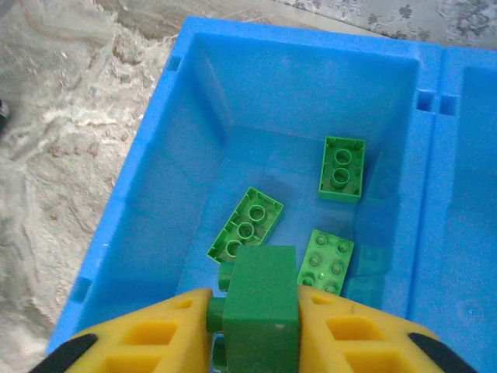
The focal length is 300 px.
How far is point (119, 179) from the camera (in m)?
0.162
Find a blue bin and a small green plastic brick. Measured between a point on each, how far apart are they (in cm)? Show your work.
Blue bin: pixel (249, 97), depth ≈ 23.7 cm
Small green plastic brick: pixel (340, 182), depth ≈ 24.3 cm
Offset in the image plane ≈ 9.8 cm
Depth offset = 24.3 - 23.7 = 0.6 cm
Straight-line distance = sqrt(offset in the image plane^2 + depth offset^2) = sqrt(9.8^2 + 0.6^2) = 9.8 cm
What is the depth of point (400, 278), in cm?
12.9
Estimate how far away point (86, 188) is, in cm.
29.3
